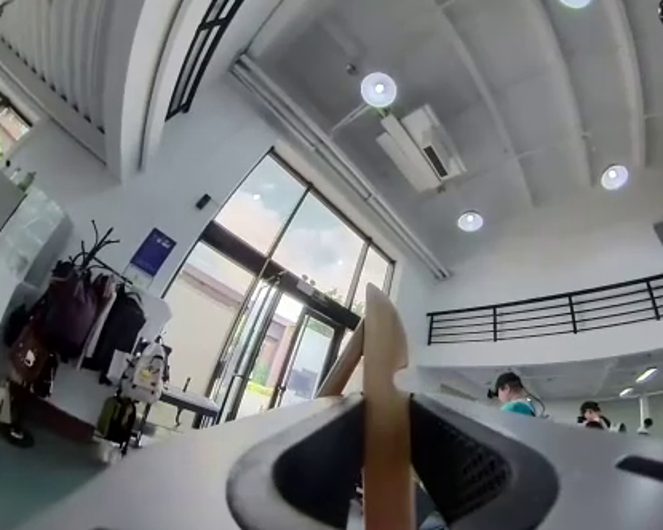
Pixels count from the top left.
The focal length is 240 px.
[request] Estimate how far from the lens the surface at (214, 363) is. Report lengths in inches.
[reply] 105.2
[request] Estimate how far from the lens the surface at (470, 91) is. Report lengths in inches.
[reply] 128.9
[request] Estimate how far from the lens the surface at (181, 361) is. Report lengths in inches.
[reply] 96.5
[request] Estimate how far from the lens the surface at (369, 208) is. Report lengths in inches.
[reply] 184.6
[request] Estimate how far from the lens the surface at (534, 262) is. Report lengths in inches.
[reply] 154.7
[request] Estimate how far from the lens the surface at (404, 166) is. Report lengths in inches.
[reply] 160.5
